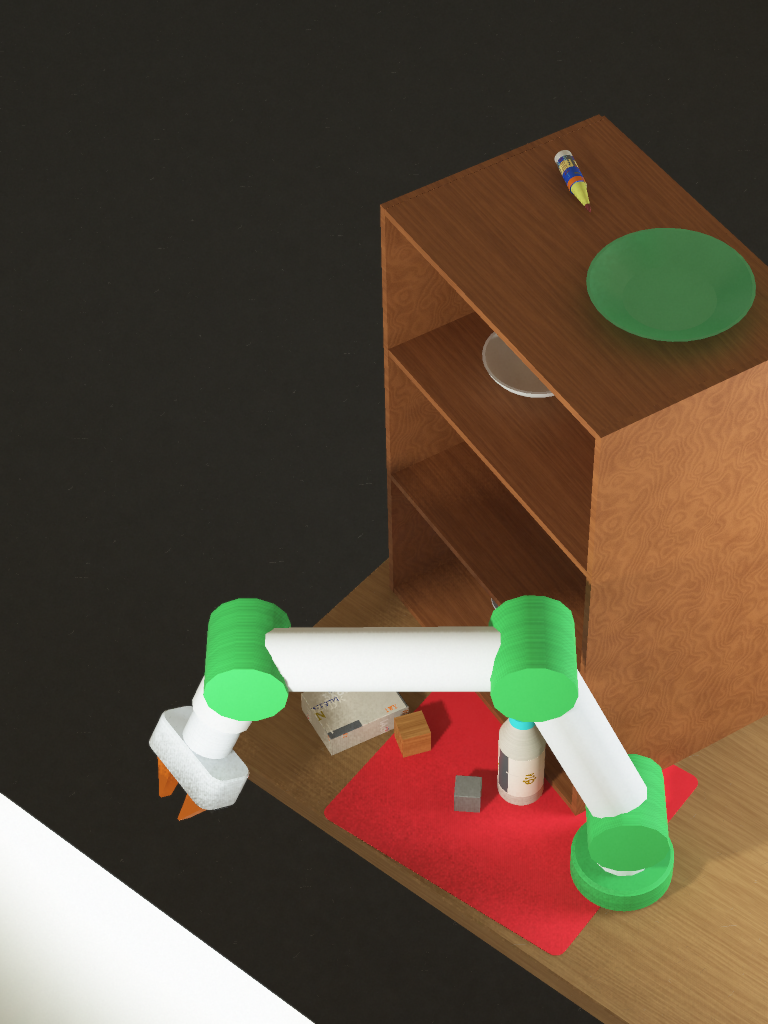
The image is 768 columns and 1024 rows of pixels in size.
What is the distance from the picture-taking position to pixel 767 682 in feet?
8.757

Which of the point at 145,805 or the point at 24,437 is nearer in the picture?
the point at 145,805

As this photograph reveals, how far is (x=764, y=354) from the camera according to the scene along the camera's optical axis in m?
2.273

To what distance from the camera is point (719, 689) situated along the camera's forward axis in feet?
8.600

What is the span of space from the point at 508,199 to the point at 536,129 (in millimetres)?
2096

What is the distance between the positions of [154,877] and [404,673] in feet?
3.851

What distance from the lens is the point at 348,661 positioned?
7.681 feet

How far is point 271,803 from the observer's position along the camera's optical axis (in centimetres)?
347.8

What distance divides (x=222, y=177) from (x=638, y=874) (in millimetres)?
2178

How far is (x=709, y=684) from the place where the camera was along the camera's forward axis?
2603 mm

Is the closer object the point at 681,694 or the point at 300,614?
the point at 681,694

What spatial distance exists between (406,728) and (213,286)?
1.688 meters

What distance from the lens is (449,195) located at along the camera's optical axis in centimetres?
243.4

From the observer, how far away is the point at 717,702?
8.653ft

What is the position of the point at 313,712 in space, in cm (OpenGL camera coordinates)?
(-7.7, -21.9, -269.4)

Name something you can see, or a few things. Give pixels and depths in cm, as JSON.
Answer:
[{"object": "cube", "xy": [412, 733], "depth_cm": 266.9}, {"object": "plate", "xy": [671, 284], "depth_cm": 233.4}]

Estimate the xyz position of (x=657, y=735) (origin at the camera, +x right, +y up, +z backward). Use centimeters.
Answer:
(29.0, -23.7, -261.3)
